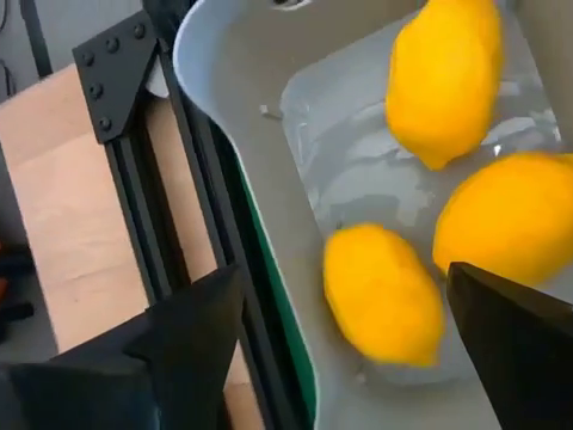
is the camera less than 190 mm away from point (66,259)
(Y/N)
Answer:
N
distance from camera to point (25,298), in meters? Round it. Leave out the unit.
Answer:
1.66
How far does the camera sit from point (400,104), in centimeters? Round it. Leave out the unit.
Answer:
15
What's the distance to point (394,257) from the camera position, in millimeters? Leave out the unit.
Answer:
160
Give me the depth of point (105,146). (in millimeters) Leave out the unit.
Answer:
243
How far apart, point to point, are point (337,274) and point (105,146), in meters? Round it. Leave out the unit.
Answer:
0.17
